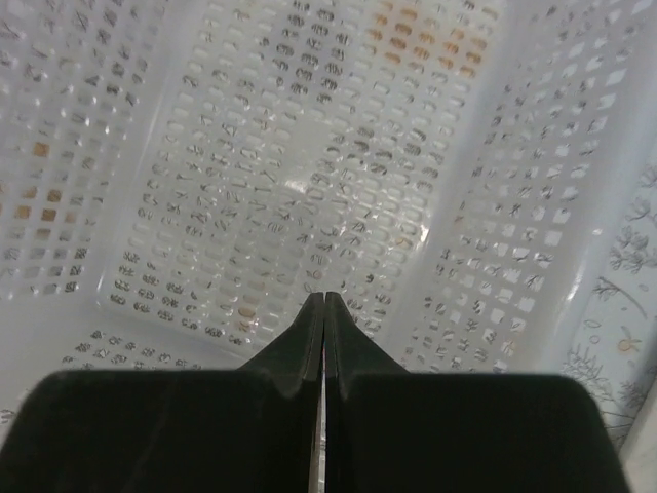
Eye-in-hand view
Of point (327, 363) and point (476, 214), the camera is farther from point (476, 214).
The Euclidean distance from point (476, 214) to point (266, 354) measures 0.180 metres.
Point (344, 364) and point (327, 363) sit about 0.004 metres from each other.
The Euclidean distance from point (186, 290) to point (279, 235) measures 0.070 metres.
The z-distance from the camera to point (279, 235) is 0.262 metres.
